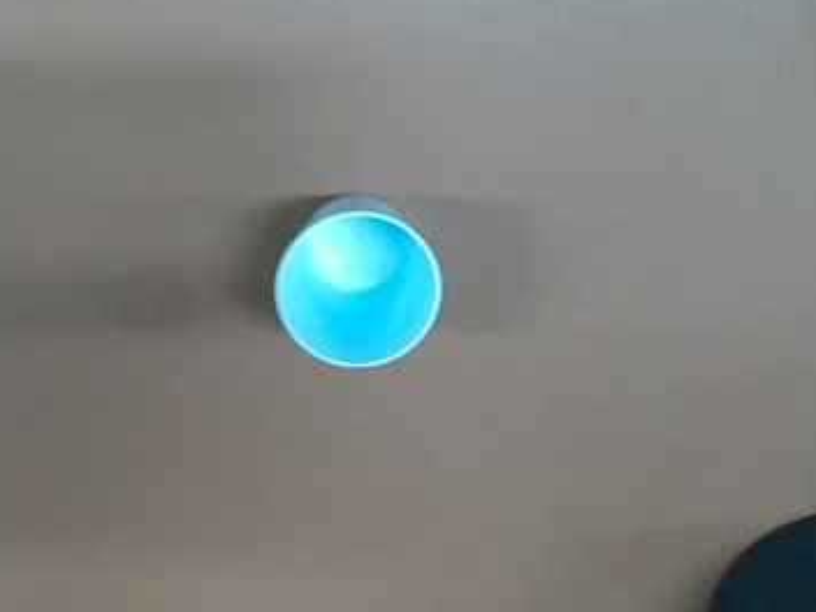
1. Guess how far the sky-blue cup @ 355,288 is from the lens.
49.3 centimeters
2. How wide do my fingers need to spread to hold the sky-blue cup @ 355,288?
8.4 centimeters
